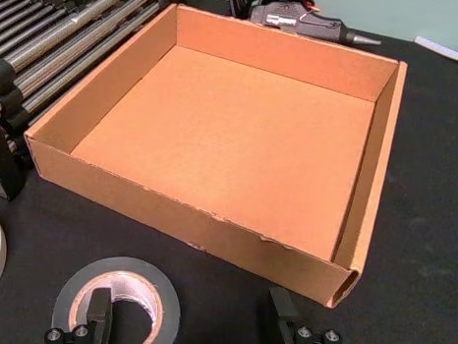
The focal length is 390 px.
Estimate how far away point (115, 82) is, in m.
0.301
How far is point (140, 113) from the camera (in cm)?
30.7
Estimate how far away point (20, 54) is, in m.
0.222
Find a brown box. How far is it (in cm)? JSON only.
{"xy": [238, 136], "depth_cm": 29.0}
